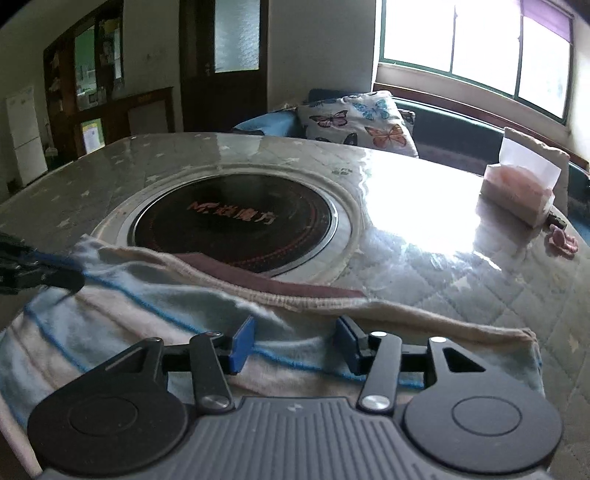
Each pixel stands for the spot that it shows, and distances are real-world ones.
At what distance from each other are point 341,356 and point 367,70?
1.98 meters

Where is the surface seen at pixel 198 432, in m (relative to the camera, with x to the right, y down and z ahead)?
(-0.020, 0.037, 0.046)

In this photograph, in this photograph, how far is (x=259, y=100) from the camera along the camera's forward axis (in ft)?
6.56

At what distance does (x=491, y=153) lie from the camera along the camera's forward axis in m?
1.39

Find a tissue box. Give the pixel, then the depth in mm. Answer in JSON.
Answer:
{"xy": [516, 192], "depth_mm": 319}

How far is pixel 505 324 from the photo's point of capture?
174mm

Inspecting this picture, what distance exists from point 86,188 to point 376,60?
2.10 metres

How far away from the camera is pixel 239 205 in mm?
318

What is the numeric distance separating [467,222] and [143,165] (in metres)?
0.54

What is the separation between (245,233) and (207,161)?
244 mm

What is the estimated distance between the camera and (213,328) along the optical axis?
0.16 m

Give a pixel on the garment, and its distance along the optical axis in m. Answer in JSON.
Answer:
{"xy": [129, 314], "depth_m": 0.156}

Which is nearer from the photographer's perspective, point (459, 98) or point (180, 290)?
point (180, 290)

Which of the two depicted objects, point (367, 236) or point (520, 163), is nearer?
point (367, 236)

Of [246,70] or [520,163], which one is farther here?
[246,70]

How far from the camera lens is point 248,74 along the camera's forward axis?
6.271ft

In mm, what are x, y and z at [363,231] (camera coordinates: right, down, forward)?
(69, -24, 272)

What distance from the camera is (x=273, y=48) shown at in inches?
63.48

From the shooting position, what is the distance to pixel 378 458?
4.0 centimetres
